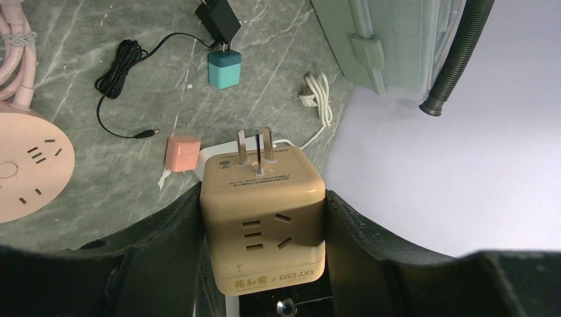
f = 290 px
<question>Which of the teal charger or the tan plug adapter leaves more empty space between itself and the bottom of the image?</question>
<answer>The teal charger</answer>
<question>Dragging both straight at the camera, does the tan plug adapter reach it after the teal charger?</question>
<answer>No</answer>
